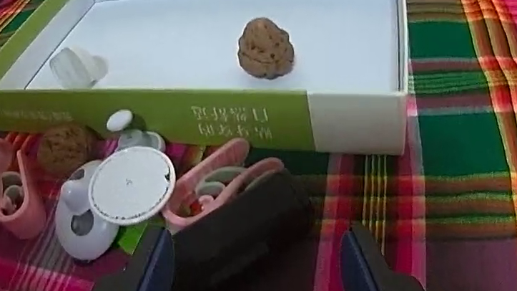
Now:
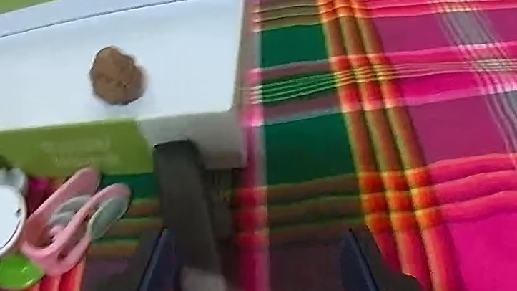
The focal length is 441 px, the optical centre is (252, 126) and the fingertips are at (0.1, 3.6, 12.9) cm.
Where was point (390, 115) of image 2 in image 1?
out of view
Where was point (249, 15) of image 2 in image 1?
[403, 4]
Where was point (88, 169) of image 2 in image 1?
[241, 139]
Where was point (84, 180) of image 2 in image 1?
[236, 151]
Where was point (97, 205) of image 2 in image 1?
[251, 178]
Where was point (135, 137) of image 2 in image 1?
[298, 111]
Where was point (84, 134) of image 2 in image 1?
[238, 102]
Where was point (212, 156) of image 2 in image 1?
[374, 140]
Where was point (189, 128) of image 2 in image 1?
[357, 109]
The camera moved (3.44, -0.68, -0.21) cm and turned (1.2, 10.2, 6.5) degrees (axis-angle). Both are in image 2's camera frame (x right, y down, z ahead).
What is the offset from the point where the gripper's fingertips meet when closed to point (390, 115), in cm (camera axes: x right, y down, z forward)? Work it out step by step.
Same point in image 1: out of view, so can't triangulate
Depth by eye ≈ 19.2 cm
Right of the camera ≈ 6.2 cm
Down from the camera ≈ -0.5 cm
Offset = (right, down, depth) − fingertips = (6.2, -0.5, 19.2) − (0.1, 3.6, 12.9) = (6.1, -4.1, 6.3) cm
Between the fingers? no
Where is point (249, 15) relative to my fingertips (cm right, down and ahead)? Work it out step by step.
Same point in image 1: (403, 4)
Lens distortion: too large to triangulate
Depth by eye ≈ 24.7 cm
Right of the camera = (x − centre x) × depth / focal length = (249 − 252) × 24.7 / 441 = -0.2 cm
Down from the camera = (y − centre y) × depth / focal length = (15 − 126) × 24.7 / 441 = -6.2 cm
Offset = (right, down, depth) − fingertips = (-0.2, -6.2, 24.7) − (0.1, 3.6, 12.9) = (-0.3, -9.8, 11.8) cm
Between the fingers? no
